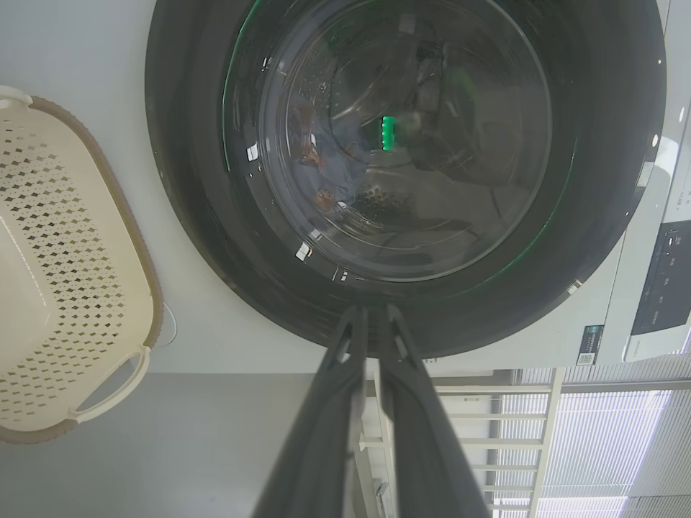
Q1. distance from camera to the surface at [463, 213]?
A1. 39 cm

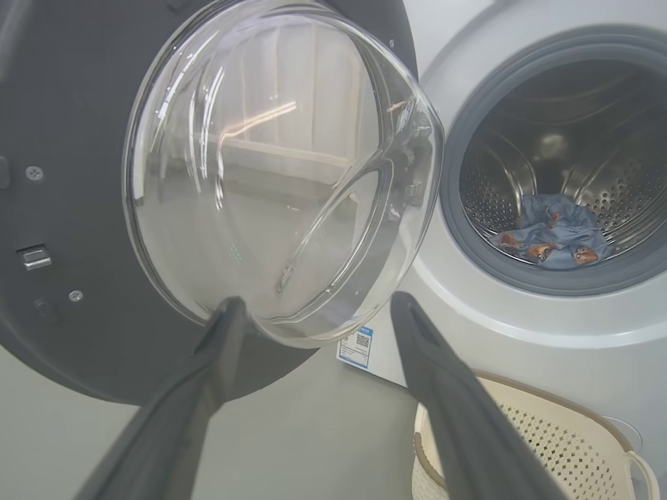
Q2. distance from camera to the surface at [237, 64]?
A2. 23 cm

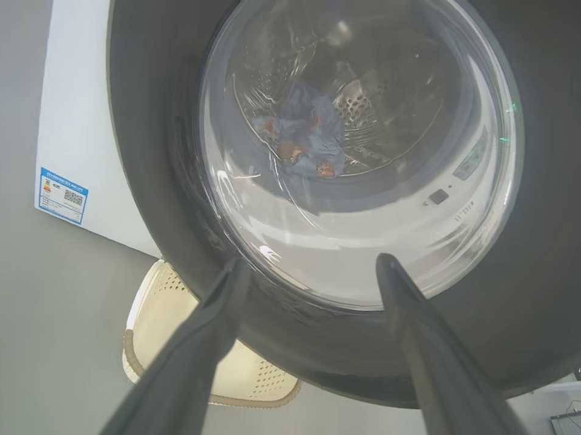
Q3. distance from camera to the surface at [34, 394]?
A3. 42 cm

